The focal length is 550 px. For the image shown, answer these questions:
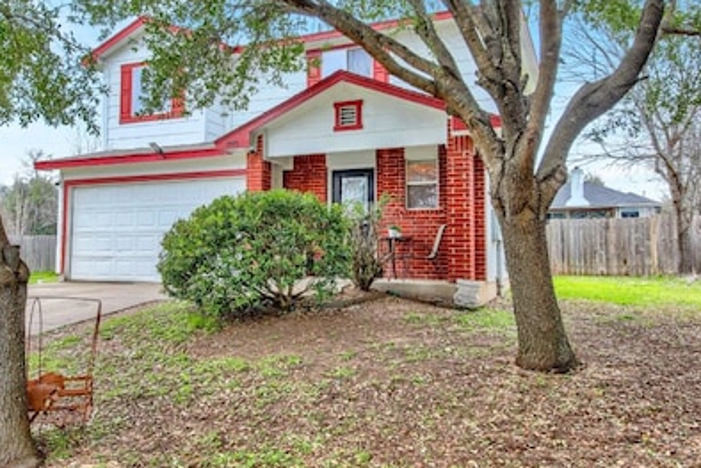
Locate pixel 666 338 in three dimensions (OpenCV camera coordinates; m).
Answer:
(3.77, 1.25, 6.92)

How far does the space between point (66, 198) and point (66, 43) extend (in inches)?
318

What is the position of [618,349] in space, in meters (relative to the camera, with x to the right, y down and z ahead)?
(2.86, 1.23, 6.18)

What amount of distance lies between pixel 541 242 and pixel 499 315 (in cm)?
304

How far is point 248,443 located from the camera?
3.79 meters

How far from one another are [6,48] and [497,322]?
256 inches

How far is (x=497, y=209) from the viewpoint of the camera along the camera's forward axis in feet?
17.5

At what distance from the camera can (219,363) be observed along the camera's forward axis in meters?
5.52

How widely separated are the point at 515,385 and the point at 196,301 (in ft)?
12.6

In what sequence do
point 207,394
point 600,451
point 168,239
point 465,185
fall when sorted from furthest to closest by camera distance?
1. point 465,185
2. point 168,239
3. point 207,394
4. point 600,451

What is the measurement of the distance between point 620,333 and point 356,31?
4.88m

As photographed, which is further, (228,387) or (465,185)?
(465,185)

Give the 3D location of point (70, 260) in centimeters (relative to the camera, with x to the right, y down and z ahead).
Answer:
(-658, 62, 1262)

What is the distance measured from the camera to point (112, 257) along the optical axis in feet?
40.4

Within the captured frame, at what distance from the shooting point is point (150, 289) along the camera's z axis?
10981mm

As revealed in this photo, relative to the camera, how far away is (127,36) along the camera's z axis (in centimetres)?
1273

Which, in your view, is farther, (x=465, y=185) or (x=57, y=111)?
(x=465, y=185)

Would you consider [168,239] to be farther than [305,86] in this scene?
No

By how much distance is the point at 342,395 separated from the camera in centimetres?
458

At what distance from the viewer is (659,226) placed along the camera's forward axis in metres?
16.8

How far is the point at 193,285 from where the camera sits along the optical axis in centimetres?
664

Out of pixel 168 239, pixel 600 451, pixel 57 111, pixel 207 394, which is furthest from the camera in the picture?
pixel 168 239

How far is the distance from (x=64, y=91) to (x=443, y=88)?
404 cm
